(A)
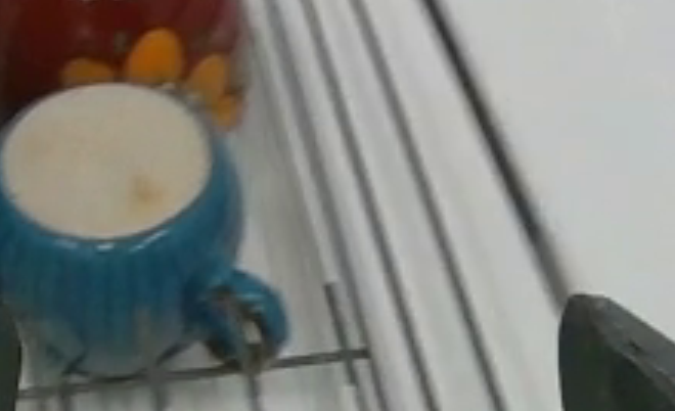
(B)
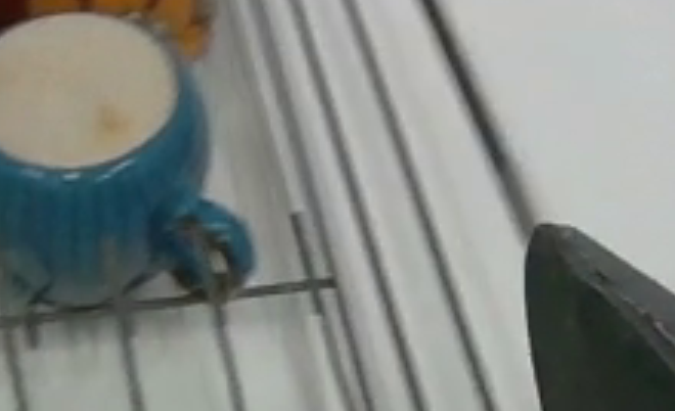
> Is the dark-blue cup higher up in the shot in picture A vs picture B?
No
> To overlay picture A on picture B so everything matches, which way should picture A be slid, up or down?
Up
